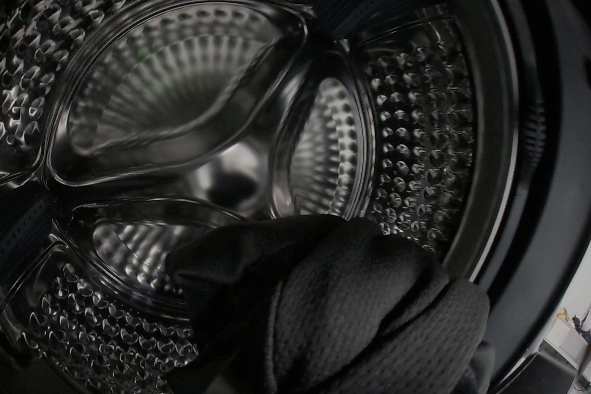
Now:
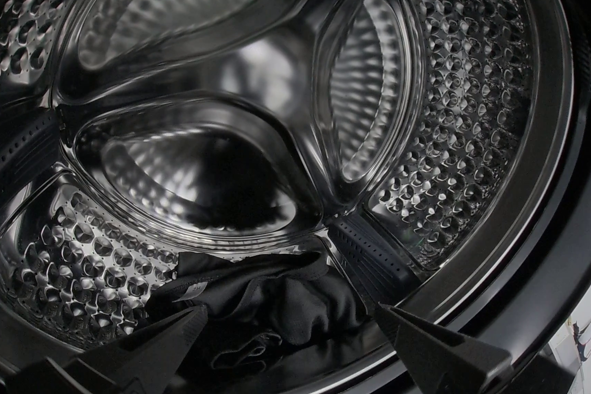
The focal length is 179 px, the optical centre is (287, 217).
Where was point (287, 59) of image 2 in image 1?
[254, 166]
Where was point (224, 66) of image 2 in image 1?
[201, 172]
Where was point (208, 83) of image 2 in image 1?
[188, 185]
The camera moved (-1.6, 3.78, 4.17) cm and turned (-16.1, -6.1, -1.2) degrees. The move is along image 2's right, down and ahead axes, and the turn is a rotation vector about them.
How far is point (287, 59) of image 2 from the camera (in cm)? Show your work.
Match in image 1: (254, 166)
Lens distortion: too large to triangulate
Estimated depth ≈ 13.7 cm
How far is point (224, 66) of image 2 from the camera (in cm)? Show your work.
Match in image 1: (201, 172)
Lens distortion: too large to triangulate
Estimated depth ≈ 12.9 cm
